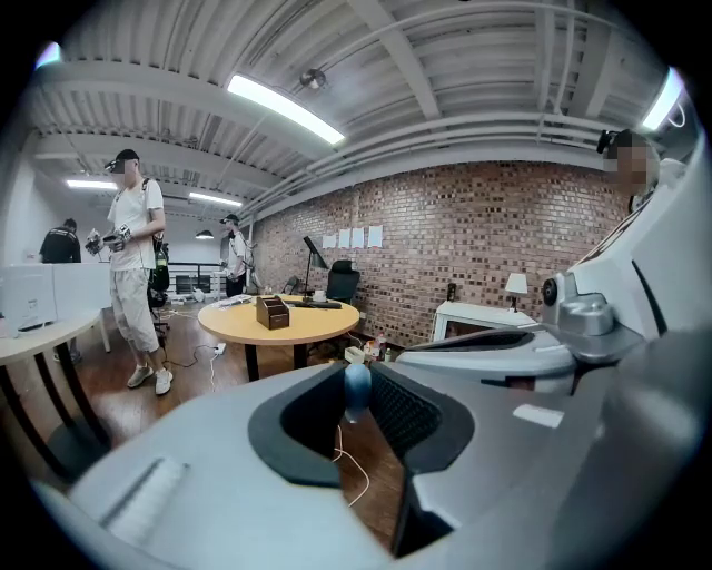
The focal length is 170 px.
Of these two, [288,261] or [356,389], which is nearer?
[356,389]

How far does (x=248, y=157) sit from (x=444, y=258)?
3.768 m

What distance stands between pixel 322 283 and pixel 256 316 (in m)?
2.192

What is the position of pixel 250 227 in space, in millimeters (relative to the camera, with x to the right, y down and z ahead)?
(-3359, -1777, 4706)

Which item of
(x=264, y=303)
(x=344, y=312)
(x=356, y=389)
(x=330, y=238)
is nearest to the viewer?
(x=356, y=389)

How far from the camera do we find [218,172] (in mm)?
2242

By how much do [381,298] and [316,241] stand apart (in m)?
1.687

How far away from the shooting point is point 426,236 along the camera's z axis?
1.919m

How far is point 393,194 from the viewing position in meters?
2.153

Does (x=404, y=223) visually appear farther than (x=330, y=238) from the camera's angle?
No

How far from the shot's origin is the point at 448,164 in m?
1.697

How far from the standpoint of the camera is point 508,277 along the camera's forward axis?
140.8 centimetres

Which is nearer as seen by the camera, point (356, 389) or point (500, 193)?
point (356, 389)

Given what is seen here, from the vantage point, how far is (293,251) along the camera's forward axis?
3.546 meters

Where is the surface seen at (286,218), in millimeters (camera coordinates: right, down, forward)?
(-1679, -1557, 3729)

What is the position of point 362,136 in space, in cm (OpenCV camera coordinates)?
(8.7, -216.0, 200.1)

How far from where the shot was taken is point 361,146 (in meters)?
1.845

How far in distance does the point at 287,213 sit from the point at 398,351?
3777 mm

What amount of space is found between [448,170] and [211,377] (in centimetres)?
347.5

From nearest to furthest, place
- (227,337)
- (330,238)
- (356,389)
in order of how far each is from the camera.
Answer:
(356,389)
(227,337)
(330,238)

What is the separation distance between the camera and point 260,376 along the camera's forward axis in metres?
1.385

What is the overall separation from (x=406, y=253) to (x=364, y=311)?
103.3 cm

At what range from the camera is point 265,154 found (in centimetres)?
240.3
